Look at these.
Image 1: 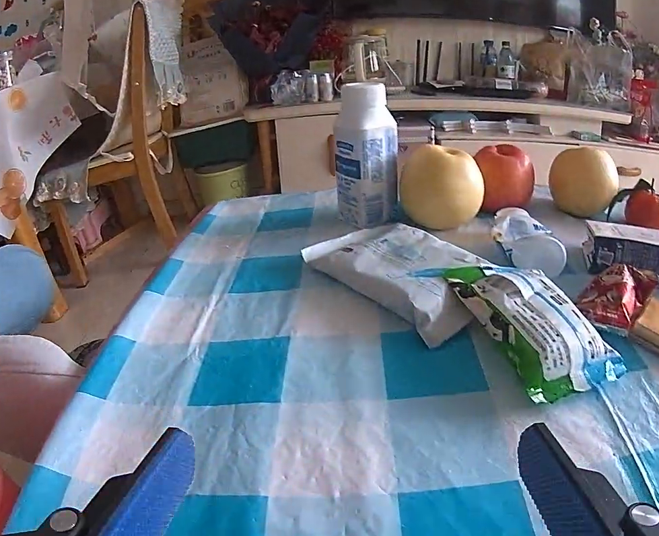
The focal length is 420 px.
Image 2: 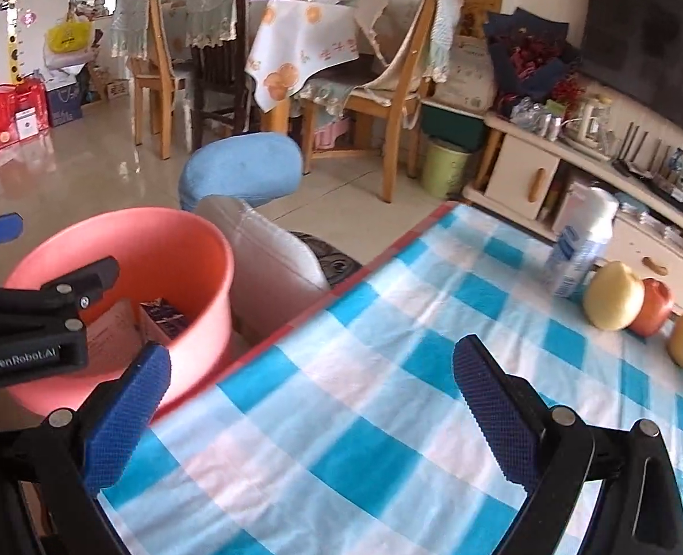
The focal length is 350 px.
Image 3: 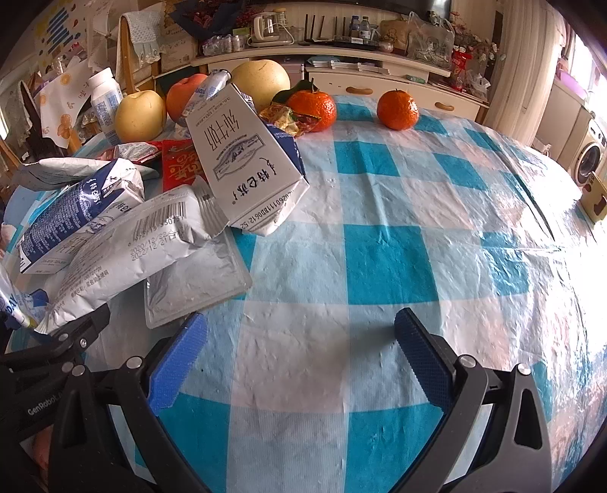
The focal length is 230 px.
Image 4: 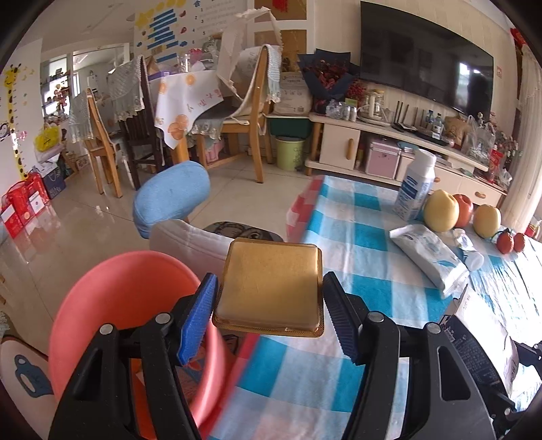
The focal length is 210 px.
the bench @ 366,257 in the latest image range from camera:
0.272 m
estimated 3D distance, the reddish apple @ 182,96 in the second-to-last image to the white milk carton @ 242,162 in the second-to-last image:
0.199 m
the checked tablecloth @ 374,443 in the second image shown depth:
0.222 m
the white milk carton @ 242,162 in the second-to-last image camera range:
0.135 m
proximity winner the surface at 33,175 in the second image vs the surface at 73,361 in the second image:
The surface at 73,361 in the second image
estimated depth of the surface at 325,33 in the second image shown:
1.071 m
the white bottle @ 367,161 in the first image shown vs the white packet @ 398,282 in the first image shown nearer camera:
The white packet
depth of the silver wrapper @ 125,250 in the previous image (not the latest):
0.094 m
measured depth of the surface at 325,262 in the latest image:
0.265 m
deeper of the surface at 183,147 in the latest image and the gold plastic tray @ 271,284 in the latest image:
The surface at 183,147 in the latest image
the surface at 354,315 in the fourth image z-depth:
0.077 m
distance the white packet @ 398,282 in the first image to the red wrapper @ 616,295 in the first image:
0.149 m
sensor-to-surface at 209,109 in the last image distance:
1.171 m
